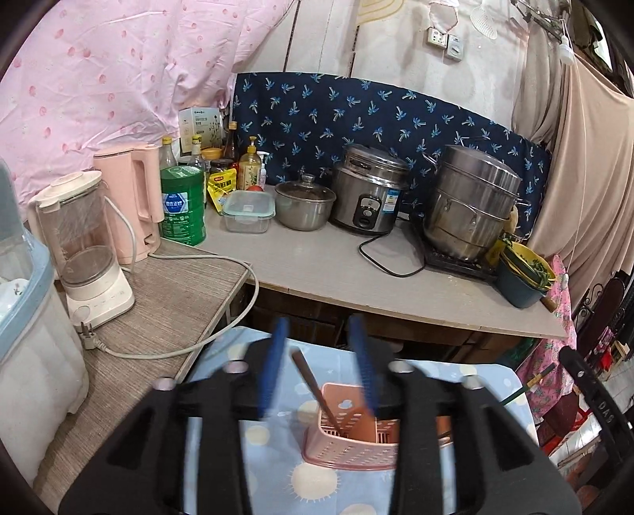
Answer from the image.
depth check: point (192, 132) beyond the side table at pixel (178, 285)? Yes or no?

Yes

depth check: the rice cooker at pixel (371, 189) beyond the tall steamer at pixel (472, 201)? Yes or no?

Yes

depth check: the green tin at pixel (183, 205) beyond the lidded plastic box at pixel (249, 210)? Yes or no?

No

